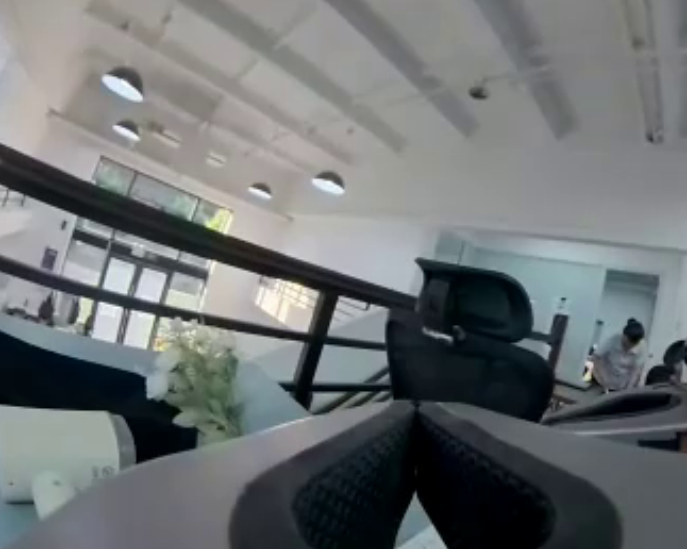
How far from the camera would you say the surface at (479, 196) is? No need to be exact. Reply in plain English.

About 4.1 m.

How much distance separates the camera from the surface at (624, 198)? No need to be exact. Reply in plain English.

2.7 m or so.

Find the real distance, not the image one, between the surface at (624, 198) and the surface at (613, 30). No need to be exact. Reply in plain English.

Just about 1.9 m.

